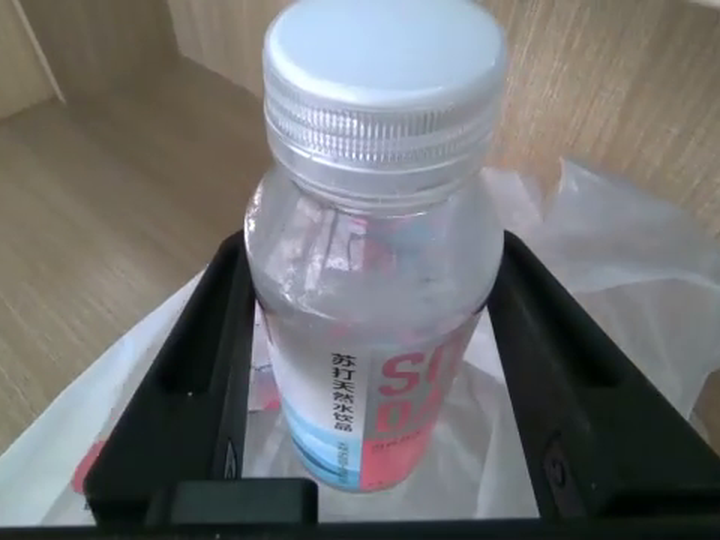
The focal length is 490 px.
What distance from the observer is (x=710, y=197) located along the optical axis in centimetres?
27.1

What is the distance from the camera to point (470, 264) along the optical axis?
0.092 m

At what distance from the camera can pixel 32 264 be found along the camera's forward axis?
34.7 centimetres

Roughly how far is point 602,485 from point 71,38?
55.3 centimetres

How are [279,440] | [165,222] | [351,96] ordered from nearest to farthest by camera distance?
[351,96]
[279,440]
[165,222]

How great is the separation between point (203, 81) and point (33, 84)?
0.545 ft

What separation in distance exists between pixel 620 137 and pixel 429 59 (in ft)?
0.845

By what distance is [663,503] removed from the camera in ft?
0.217

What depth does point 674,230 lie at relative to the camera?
16.2 centimetres

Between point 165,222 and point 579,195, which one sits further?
point 165,222

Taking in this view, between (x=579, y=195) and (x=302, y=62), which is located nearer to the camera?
(x=302, y=62)

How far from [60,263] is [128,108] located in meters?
0.196

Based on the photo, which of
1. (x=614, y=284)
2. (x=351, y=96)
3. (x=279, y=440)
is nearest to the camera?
(x=351, y=96)

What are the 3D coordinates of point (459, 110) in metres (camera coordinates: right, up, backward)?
(0.013, 0.022, -0.067)

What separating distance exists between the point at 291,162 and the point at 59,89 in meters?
0.506

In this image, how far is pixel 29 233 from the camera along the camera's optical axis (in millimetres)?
366

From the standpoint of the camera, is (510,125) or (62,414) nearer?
(62,414)

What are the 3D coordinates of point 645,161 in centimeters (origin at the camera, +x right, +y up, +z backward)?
(15.9, 6.1, -28.1)

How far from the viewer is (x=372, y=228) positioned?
0.268ft

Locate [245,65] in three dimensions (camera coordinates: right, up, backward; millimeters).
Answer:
(-110, 197, -460)

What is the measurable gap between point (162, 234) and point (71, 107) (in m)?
0.222

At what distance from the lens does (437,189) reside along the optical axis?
7.6 centimetres

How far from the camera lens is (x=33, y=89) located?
1.516 feet
